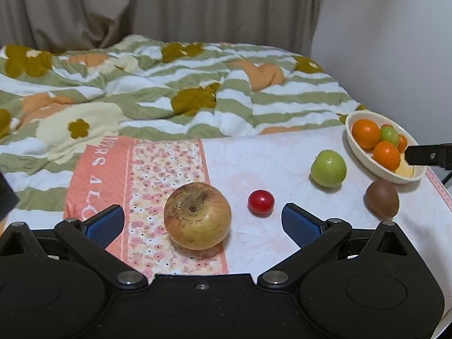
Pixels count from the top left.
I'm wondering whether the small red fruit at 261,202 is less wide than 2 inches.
yes
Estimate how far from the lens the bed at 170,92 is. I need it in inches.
33.3
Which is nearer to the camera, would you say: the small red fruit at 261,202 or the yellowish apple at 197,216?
yellowish apple
